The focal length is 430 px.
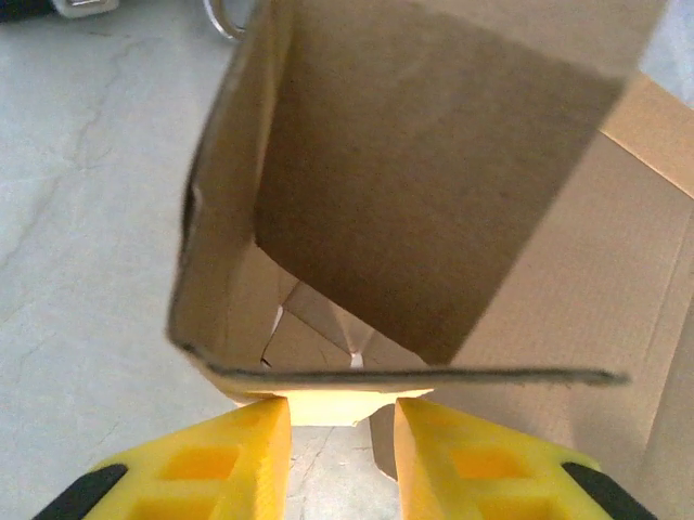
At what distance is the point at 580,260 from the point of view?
0.726ft

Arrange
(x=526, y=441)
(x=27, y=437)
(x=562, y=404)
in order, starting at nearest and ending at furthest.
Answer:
(x=526, y=441) < (x=27, y=437) < (x=562, y=404)

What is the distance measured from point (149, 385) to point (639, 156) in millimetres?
286

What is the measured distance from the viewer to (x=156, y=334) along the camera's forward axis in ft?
0.54

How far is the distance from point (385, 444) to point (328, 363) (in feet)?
0.13

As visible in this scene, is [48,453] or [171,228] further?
[171,228]

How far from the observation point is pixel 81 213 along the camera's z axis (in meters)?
0.17

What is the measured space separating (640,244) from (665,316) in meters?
0.04

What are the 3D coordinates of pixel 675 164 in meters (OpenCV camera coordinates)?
(0.199, -0.058, 0.251)

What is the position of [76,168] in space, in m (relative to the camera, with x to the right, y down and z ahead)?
(-0.111, -0.039, 0.177)

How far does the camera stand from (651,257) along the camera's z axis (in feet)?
0.76

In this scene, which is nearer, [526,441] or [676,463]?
[526,441]

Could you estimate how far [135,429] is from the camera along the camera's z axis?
0.510ft

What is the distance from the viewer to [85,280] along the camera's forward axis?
0.17m

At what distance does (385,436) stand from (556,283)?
4.58 inches

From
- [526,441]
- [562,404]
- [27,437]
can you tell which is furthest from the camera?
[562,404]

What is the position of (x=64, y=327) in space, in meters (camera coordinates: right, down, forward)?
(-0.104, 0.025, 0.159)

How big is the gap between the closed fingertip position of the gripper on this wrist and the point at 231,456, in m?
0.03

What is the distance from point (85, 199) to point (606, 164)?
270mm

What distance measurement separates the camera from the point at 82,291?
16.4 cm

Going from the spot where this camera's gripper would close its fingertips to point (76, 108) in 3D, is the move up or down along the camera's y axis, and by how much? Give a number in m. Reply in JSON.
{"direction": "up", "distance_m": 0.102}

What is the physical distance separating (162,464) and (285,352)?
4.33 inches

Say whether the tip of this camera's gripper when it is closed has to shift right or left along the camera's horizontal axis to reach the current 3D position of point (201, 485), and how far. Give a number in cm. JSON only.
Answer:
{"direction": "left", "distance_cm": 2.0}

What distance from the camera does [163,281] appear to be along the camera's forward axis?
6.77 inches

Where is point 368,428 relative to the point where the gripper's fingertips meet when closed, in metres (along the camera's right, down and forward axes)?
(0.010, 0.033, 0.081)

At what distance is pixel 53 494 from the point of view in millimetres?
145
